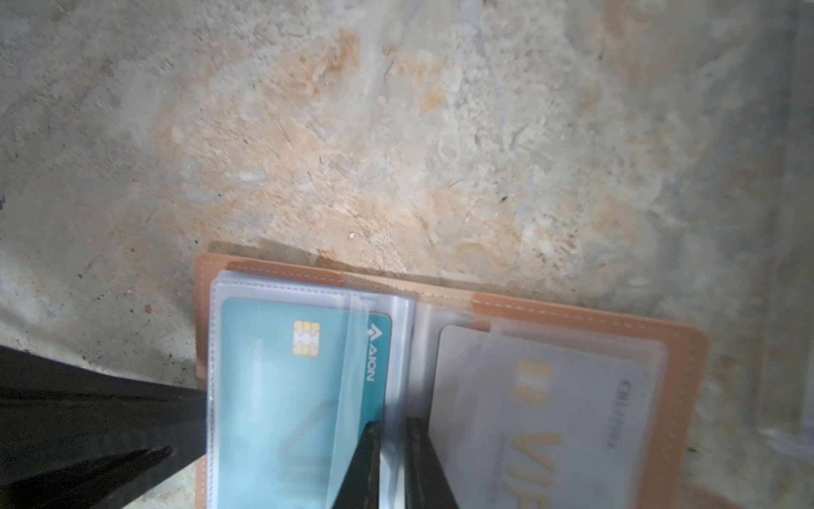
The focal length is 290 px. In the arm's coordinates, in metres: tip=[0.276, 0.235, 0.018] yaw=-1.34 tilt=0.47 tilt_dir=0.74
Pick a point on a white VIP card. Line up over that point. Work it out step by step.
White VIP card: pixel (541, 412)
Where the gripper would land: (398, 427)
Gap right in the picture ≈ 0.045 m
Gap up in the picture ≈ 0.009 m
Picture right, in the arm's axes = (cos(yaw), sin(yaw)) = (cos(-1.34), sin(-1.34)) = (0.229, -0.973)
Picture up, in the arm's axes = (-sin(yaw), cos(yaw)) = (0.973, 0.229)
Move = gap right × picture right + gap up × picture up = 0.045 × (0.229, -0.973) + 0.009 × (0.973, 0.229) = (0.019, -0.042) m
New position = tip + move = (0.276, 0.235) + (0.019, -0.042) = (0.295, 0.193) m
Distance to move = √(0.019² + (-0.042)²) = 0.046 m
Lined up already (within 0.02 m)? 0.046 ≥ 0.02, so no
